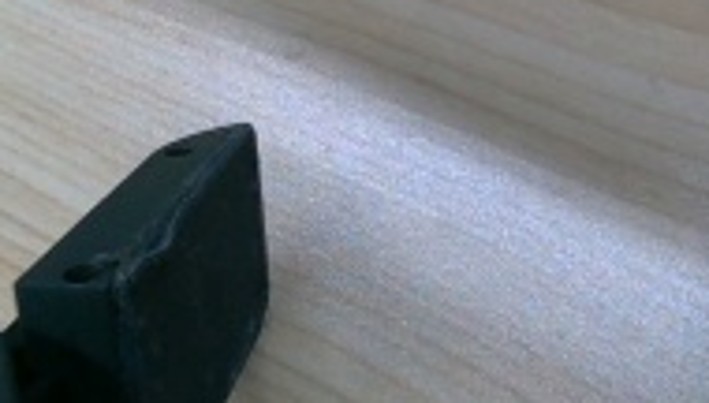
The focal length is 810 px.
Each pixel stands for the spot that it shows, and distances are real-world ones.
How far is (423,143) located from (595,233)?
0.027 metres

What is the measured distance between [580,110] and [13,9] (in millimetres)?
89

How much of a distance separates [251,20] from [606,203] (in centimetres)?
6.0

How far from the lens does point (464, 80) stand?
4.63 inches

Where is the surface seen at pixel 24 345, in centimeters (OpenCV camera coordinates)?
(-2.5, 1.1, 6.9)

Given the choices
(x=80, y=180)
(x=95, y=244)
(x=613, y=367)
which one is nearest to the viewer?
(x=95, y=244)

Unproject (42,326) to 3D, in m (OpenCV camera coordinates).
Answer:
(-0.023, 0.009, 0.067)

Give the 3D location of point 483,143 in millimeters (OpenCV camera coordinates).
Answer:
(18, -8, 113)

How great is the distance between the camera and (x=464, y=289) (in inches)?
4.11

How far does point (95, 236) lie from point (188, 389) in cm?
1.6

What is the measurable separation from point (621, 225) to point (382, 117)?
0.037 meters

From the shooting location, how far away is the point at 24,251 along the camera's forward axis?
0.115 meters

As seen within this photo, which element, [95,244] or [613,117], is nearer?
[95,244]

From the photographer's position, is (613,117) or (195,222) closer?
(195,222)

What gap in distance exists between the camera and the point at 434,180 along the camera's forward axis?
0.111m

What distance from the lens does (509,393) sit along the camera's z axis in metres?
0.098

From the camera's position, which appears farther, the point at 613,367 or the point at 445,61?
the point at 445,61

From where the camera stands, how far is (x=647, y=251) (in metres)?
0.103

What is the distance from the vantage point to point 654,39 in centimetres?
11.6

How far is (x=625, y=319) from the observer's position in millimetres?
100

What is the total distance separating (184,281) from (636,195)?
6.2cm

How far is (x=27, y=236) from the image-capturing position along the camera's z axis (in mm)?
116

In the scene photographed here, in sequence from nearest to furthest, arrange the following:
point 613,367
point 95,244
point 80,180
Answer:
point 95,244, point 613,367, point 80,180
